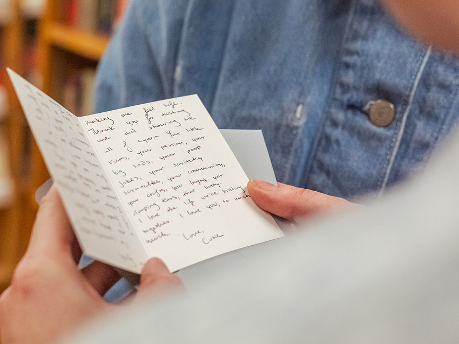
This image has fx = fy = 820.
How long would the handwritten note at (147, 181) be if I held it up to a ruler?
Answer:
Approx. 0.190m.
